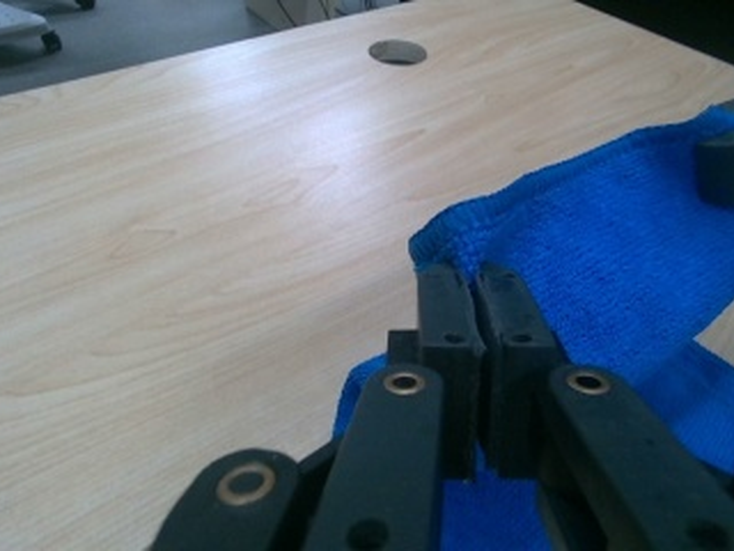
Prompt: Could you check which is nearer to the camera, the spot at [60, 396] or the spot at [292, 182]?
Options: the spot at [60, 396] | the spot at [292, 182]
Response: the spot at [60, 396]

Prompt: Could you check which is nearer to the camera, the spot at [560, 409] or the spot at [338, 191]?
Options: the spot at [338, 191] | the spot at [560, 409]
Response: the spot at [560, 409]

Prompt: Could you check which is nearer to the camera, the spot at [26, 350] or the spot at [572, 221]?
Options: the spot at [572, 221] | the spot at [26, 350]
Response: the spot at [572, 221]

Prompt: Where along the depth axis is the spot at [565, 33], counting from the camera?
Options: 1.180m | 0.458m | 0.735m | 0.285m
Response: 0.458m

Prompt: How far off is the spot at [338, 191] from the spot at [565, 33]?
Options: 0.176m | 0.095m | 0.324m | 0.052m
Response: 0.324m

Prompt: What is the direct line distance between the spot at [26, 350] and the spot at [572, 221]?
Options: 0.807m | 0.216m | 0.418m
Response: 0.216m

